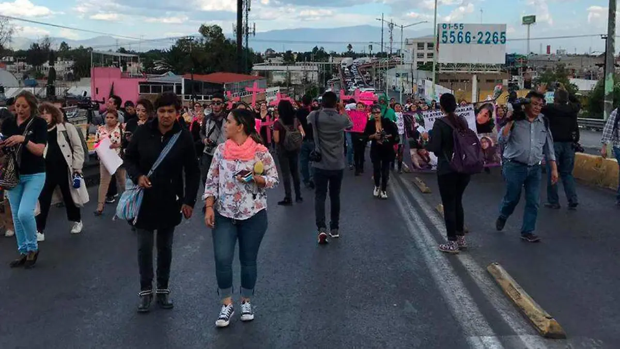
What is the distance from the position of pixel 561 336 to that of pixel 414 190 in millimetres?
7844

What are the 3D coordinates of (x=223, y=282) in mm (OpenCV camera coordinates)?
(-682, 856, 5176)

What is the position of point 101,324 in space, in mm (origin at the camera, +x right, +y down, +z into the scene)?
(-1660, 1190, 5184)

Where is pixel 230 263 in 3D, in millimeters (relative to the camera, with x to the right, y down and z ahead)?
(-630, 710, 5184)

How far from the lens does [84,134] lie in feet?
52.2

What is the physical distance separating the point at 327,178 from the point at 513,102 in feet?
8.09

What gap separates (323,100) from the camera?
26.9 ft

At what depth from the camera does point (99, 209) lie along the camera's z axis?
994 cm

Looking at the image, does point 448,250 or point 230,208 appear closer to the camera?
point 230,208

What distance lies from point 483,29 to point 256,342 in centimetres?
4353

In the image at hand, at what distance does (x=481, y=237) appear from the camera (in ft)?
27.2

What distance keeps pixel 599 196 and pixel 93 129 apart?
14888 millimetres

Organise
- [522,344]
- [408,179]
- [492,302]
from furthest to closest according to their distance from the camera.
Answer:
[408,179], [492,302], [522,344]

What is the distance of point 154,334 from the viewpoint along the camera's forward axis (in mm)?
4973

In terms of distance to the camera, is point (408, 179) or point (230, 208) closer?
point (230, 208)

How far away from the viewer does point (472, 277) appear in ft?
21.1

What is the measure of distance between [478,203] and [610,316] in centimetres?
575

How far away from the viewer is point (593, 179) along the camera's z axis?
12.7 meters

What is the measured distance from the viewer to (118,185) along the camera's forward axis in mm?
10781

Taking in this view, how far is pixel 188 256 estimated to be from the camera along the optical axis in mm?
7418

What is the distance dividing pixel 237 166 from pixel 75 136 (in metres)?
4.31

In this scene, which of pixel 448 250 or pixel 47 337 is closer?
pixel 47 337

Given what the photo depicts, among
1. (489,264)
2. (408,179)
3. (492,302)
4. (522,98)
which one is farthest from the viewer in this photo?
(408,179)
